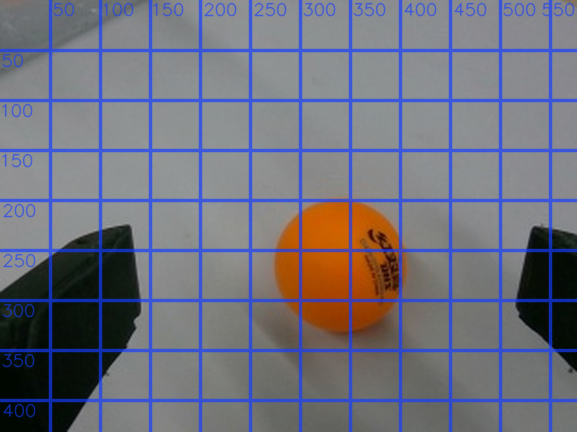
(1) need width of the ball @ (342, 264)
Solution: 1.5 in.
